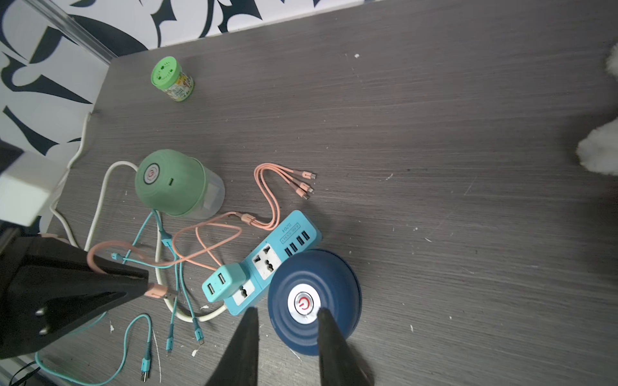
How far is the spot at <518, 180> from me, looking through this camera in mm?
251 mm
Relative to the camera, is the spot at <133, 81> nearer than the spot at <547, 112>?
No
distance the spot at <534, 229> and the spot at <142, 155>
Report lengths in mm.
668 mm
